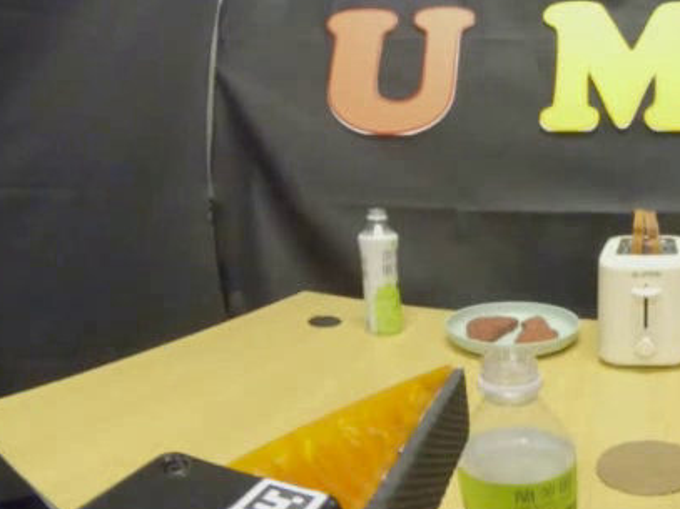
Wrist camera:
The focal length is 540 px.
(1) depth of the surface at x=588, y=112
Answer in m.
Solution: approx. 0.864 m
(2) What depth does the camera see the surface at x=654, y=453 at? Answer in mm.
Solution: approx. 390 mm
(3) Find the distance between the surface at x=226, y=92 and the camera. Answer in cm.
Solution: approx. 114.3 cm
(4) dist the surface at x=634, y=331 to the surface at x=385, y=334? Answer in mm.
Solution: approx. 370 mm
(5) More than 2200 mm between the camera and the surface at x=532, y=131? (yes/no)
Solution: no
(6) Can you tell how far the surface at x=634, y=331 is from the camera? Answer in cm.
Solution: approx. 59.0 cm
